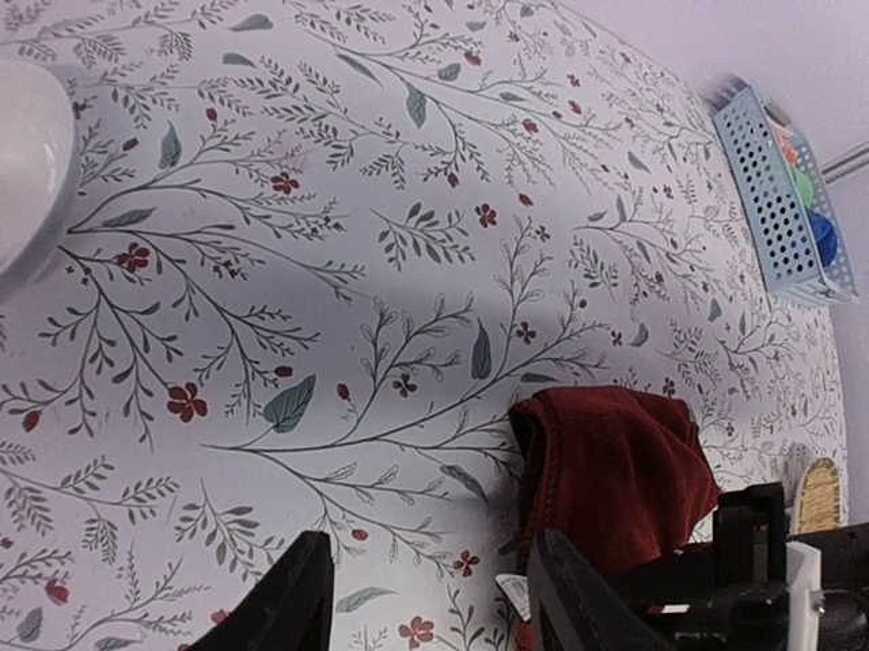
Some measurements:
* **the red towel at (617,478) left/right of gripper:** Right
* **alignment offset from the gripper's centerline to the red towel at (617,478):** 0.090 m to the right; 0.070 m down
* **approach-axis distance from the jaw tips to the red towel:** 0.088 m
